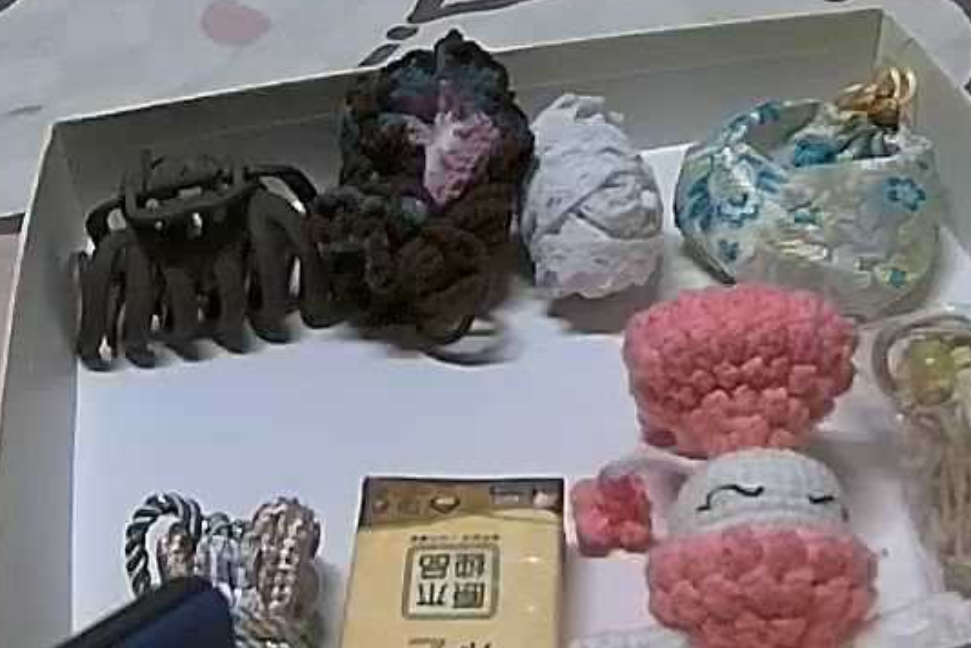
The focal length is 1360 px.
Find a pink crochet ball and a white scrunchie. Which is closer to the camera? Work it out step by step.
Pink crochet ball: pixel (742, 366), depth: about 33.9 cm
White scrunchie: pixel (591, 221), depth: about 41.9 cm
Comparison: 33.9 < 41.9
Answer: pink crochet ball
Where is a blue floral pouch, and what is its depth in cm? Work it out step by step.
Position in the image: (815, 202)
Edge pixels: (685, 248), (938, 179)
Span in the image = sqrt((938 - 685)^2 + (248 - 179)^2) = 262 px
True span: about 8.9 cm
Depth = focal length * true span / span in the image = 1360 * 8.9 / 262 = 46.2 cm
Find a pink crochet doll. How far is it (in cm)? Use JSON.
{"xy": [760, 576], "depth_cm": 30.1}
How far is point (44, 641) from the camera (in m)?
0.303
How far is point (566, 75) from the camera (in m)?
0.486
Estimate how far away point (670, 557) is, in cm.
31.3
